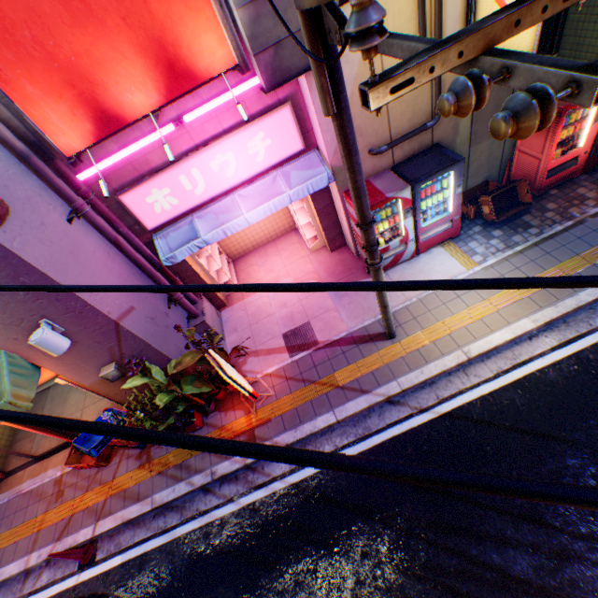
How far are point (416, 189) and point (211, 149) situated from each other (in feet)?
13.4

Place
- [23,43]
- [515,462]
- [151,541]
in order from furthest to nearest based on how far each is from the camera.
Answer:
[151,541] → [515,462] → [23,43]

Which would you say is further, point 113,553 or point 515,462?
point 113,553

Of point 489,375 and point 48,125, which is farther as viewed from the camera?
point 489,375

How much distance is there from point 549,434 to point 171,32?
26.5 feet

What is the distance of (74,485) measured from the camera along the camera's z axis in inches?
274

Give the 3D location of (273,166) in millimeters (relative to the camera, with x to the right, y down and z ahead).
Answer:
(-537, -2762, 6246)

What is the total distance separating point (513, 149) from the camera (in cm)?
730

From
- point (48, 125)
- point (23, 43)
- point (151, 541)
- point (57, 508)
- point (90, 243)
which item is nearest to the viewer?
point (23, 43)

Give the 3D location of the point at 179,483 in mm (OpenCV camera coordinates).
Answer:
(-2440, 3780, 6125)

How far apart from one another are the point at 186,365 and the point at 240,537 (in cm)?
323

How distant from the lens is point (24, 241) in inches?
157

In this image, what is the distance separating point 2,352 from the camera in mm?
4684

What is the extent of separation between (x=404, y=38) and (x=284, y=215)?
7979 millimetres

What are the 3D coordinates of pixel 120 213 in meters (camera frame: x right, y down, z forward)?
(-3.64, -1.74, 6.08)

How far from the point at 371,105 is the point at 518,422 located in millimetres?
5787

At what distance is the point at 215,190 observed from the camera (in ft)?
20.4

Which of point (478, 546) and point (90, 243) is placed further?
point (90, 243)

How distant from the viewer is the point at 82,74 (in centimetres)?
400

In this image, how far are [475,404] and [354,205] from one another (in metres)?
4.21

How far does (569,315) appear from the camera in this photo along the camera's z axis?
566cm

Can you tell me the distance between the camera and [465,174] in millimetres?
7367

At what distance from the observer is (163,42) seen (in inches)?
158
